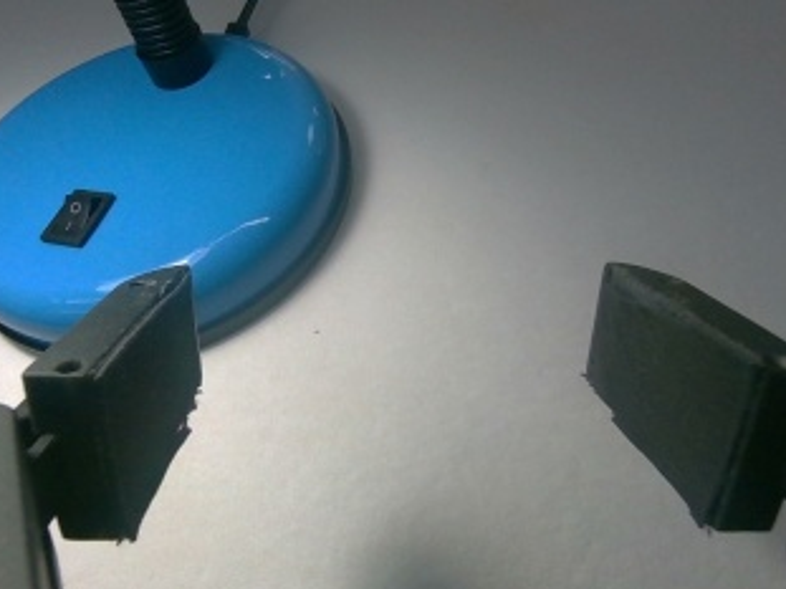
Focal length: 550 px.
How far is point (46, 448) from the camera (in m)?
0.07
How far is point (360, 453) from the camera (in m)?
0.14
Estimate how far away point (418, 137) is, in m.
0.20
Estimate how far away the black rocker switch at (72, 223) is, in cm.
17.2
